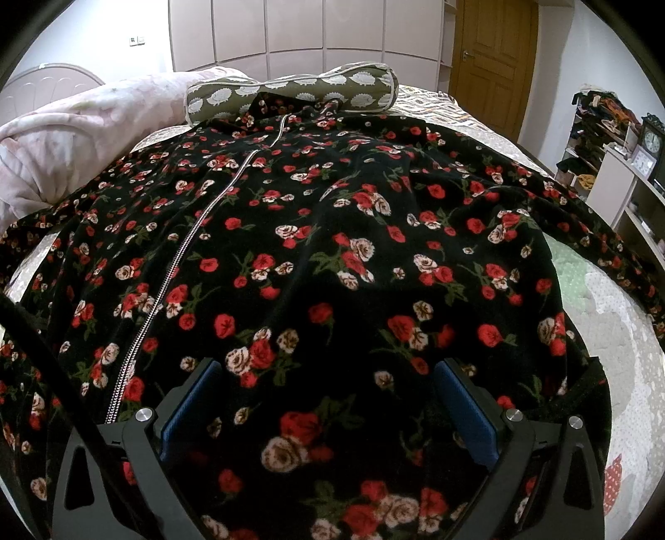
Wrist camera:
In terms of distance to the camera, between the spot at (224,470) and the spot at (526,180) the larger belongs to the spot at (526,180).
Of the spot at (473,106) and the spot at (464,190), the camera is closer to the spot at (464,190).
The camera depth at the spot at (474,137) is 401 mm.
The nearer to the camera, of the spot at (271,469) and the spot at (170,260), is the spot at (271,469).
